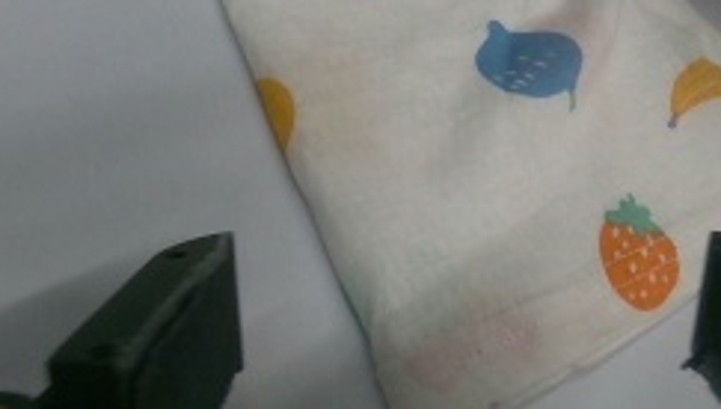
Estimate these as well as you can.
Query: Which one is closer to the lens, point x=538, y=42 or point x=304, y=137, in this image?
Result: Point x=304, y=137.
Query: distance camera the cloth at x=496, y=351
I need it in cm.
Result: Approx. 12.7 centimetres.
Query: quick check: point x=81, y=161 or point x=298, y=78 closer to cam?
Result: Point x=81, y=161.
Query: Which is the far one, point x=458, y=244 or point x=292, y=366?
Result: Point x=458, y=244.
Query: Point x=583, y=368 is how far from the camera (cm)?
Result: Approx. 13.9 centimetres.
